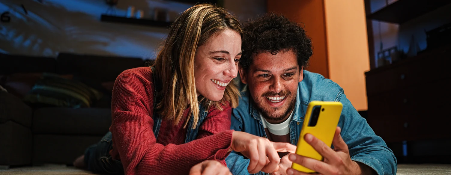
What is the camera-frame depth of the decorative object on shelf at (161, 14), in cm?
376.6
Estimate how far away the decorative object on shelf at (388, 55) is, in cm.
271.9
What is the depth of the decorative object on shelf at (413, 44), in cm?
272.7
